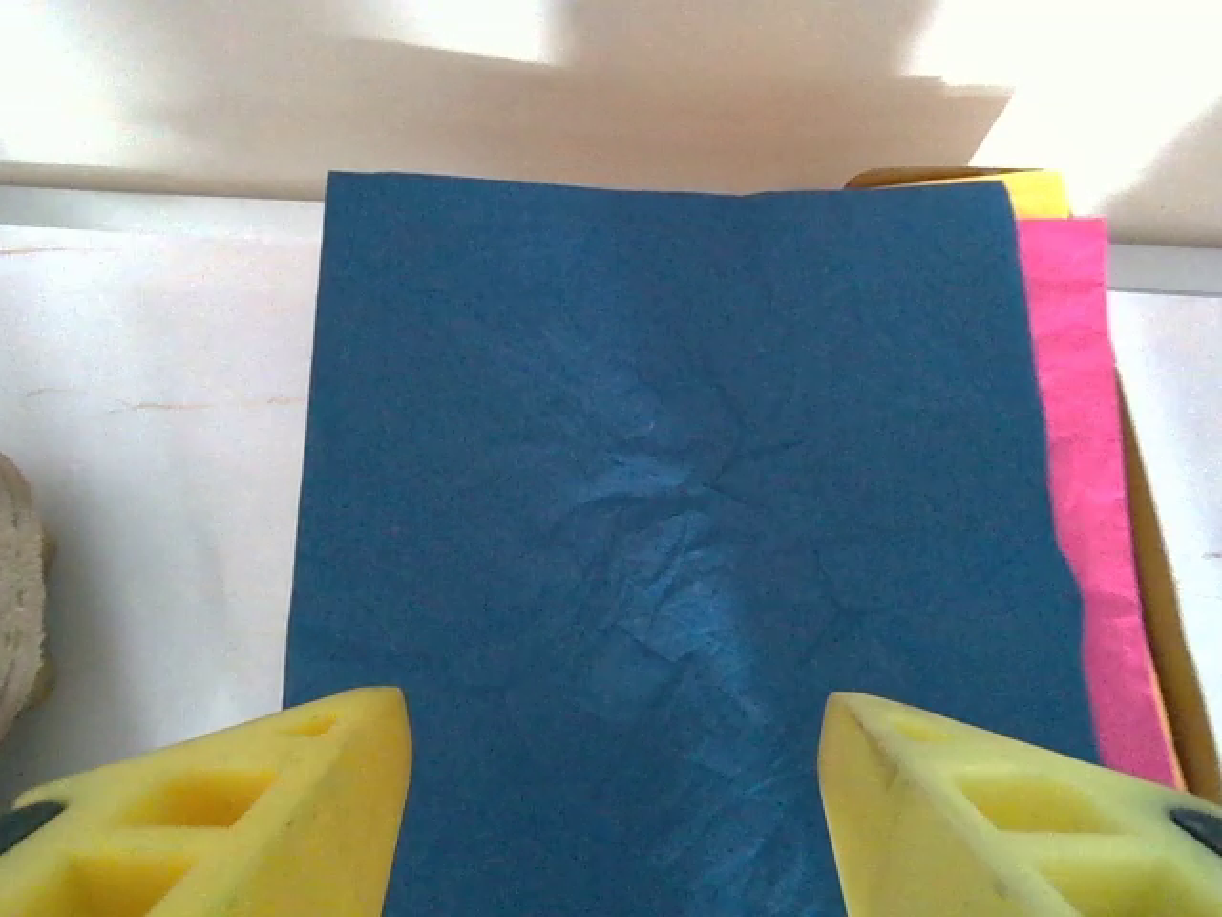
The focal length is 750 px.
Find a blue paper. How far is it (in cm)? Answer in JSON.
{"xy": [673, 469], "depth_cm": 19.4}
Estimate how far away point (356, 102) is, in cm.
26.3
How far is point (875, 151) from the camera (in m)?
0.270
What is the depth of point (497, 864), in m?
0.167
